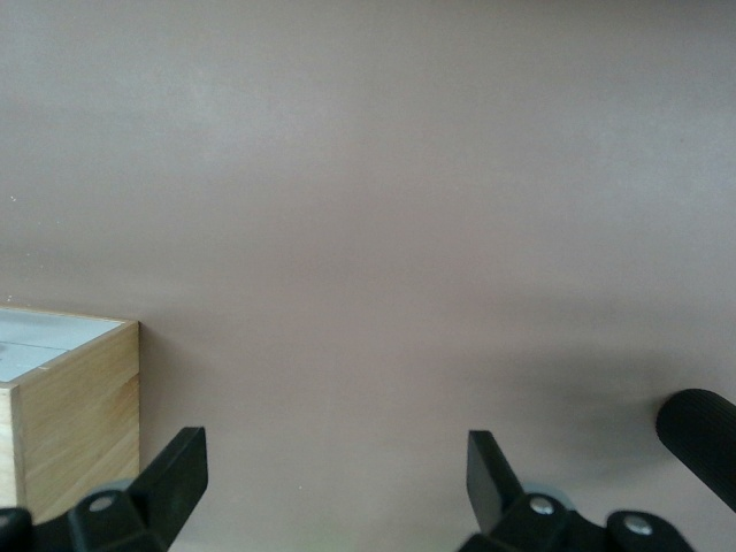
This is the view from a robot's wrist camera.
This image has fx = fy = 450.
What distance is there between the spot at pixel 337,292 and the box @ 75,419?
The distance from the spot at pixel 337,292 to the box @ 75,419 is 33 cm.
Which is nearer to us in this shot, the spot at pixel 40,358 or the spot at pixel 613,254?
In the depth comparison of the spot at pixel 40,358 and the spot at pixel 613,254, the closer one is the spot at pixel 40,358.
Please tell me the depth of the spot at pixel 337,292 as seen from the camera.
From where the picture was taken, the spot at pixel 337,292 is about 57 cm away.
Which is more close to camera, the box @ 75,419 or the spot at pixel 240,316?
Measured from the camera, the closer of the box @ 75,419 and the spot at pixel 240,316 is the box @ 75,419.
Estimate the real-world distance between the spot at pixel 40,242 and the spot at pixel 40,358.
The straight-line distance between the spot at pixel 40,242 and the spot at pixel 40,358 is 20 cm.
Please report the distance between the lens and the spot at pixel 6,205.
In camera coordinates, the spot at pixel 6,205 has a depth of 57 cm.
